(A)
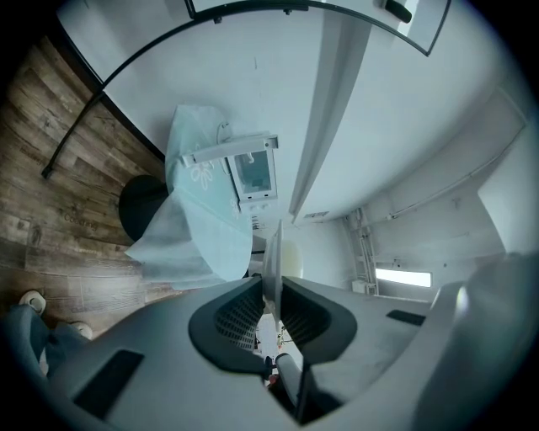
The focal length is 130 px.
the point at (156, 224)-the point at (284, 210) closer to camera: the point at (156, 224)
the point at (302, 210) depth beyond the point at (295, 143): 1.5 metres
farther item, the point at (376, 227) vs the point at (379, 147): the point at (376, 227)
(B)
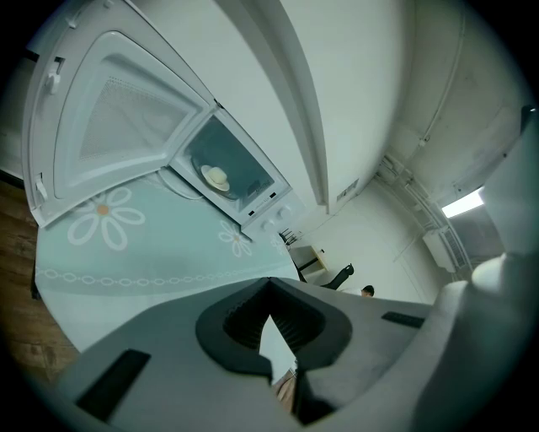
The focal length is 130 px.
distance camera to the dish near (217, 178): 0.4 metres
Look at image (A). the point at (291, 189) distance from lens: 1.9 metres
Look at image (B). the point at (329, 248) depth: 2.9 metres
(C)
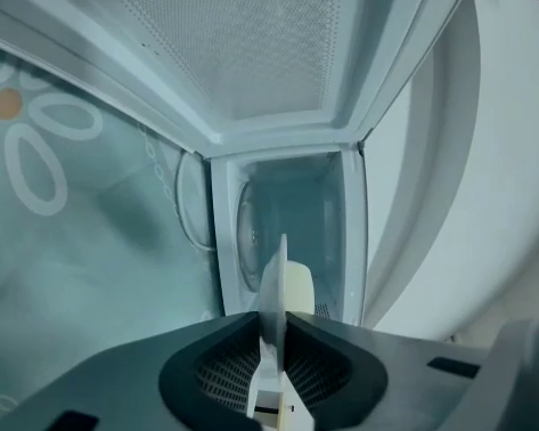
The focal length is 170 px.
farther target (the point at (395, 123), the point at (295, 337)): the point at (395, 123)
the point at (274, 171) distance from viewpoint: 0.5 metres
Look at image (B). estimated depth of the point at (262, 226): 0.5 metres
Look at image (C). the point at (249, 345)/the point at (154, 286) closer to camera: the point at (249, 345)
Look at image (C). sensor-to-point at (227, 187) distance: 0.3 metres
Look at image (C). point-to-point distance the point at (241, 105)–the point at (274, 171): 0.3 metres
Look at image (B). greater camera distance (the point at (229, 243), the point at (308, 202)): the point at (308, 202)
